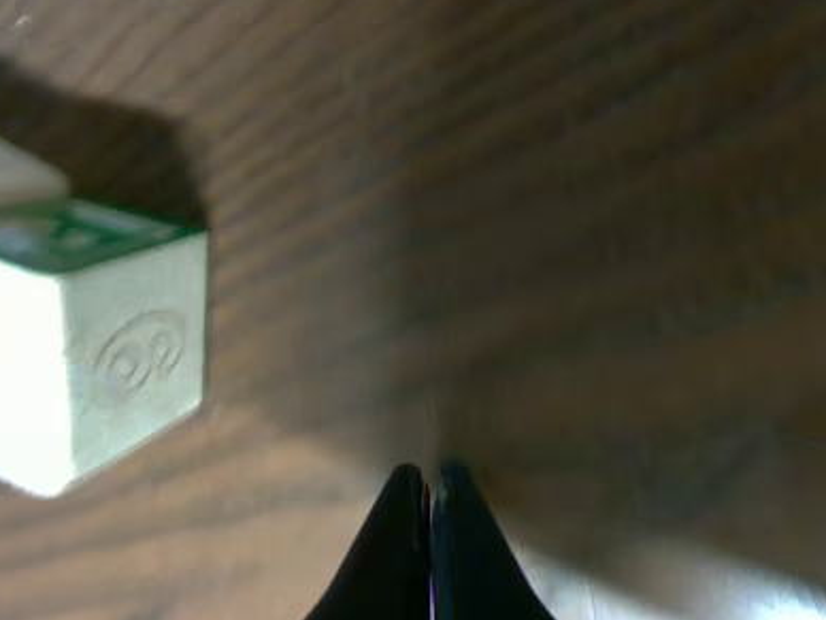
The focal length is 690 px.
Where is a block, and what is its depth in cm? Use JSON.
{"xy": [56, 284], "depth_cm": 8.3}
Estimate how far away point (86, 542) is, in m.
0.138
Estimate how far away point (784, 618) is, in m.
0.083
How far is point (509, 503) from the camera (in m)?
0.095
